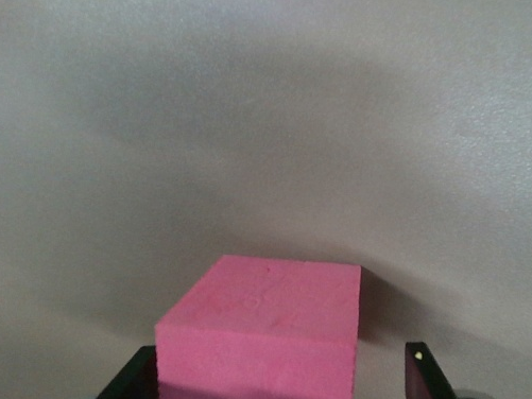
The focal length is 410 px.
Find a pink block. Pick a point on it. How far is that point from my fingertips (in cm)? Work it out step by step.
Where the fingertips would meet: at (285, 348), depth: about 16.4 cm
Pink block: at (257, 346), depth: about 10.9 cm
Ahead = object depth - fingertip depth = 10.9 - 16.4 = -5.5 cm
Right of the fingertips: about -0.4 cm
Down from the fingertips: about -2.0 cm
Total distance = sqrt(ahead^2 + right^2 + down^2) = sqrt((-5.5)^2 + (-0.4)^2 + (-2.0)^2) = 5.9 cm
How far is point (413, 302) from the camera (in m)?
0.165
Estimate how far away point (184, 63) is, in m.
0.159
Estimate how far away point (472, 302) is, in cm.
16.2
